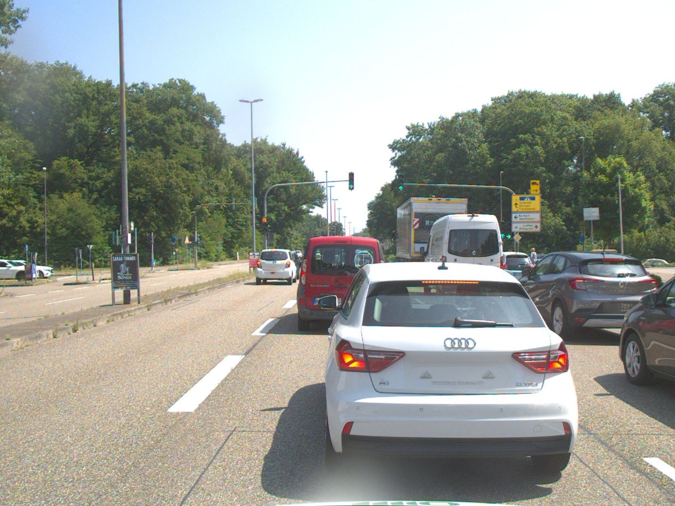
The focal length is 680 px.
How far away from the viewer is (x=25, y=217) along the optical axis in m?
75.1

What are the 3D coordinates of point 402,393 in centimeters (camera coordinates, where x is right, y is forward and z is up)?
(41, 422, -83)

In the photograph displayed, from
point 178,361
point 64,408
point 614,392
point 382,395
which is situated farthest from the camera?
point 178,361

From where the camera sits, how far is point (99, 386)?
305 inches

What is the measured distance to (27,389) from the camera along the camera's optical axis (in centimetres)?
758

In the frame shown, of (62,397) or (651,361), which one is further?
(651,361)

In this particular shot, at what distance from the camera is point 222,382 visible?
801cm

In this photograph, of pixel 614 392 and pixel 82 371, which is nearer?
pixel 614 392

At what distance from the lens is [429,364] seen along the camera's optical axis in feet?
14.2

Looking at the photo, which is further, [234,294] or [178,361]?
[234,294]

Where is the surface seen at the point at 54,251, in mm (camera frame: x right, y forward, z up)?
(-30220, 74358, 114)

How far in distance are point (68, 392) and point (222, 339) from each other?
14.8ft

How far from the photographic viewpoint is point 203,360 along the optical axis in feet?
31.1

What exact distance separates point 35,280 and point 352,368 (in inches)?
1895

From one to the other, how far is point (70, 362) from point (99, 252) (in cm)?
7180

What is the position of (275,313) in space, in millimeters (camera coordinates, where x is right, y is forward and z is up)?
(-1521, 16851, -1405)

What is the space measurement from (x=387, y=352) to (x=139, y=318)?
39.5 ft

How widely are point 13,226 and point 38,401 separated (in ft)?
240

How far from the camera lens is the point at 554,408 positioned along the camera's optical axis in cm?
421

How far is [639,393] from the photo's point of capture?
7439mm

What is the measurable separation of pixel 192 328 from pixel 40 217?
69.3 m

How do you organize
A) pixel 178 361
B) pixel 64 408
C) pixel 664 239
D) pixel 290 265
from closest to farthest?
1. pixel 64 408
2. pixel 178 361
3. pixel 290 265
4. pixel 664 239

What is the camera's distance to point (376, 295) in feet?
15.2
